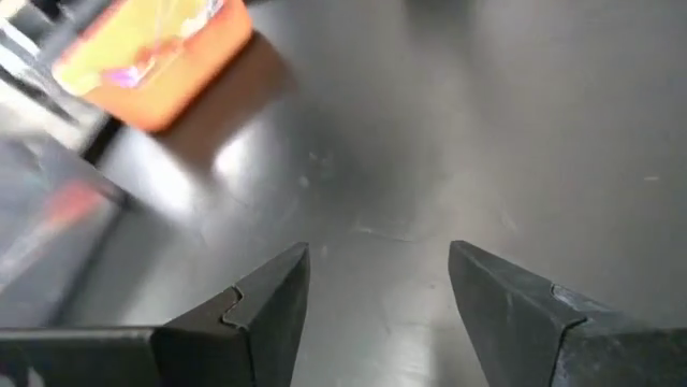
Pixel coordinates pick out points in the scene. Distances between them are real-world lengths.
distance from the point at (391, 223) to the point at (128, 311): 209 millimetres
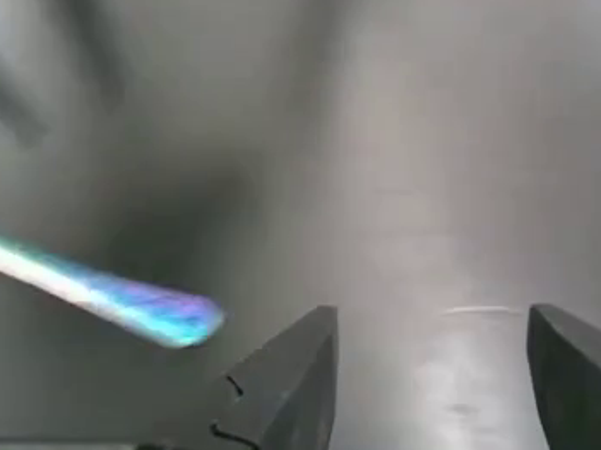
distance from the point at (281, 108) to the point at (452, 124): 92 millimetres
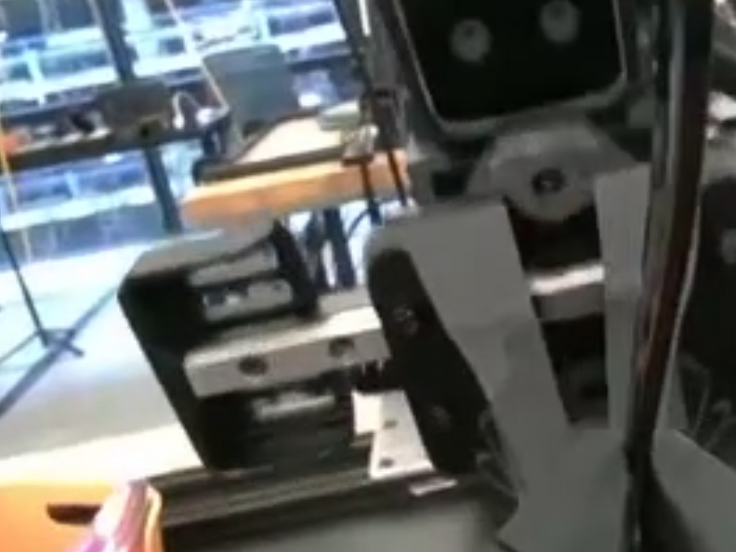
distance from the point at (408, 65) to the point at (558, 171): 38 millimetres
